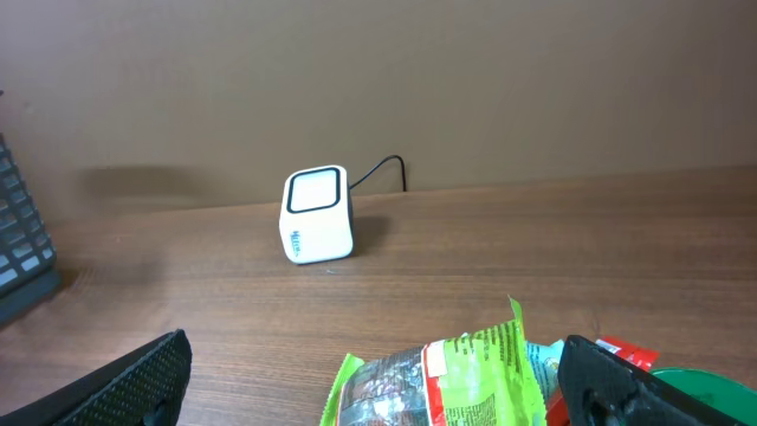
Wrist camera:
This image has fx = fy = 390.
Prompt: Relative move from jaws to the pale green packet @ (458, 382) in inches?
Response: Roughly 1.9 in to the right, 4.6 in down and 3.7 in forward.

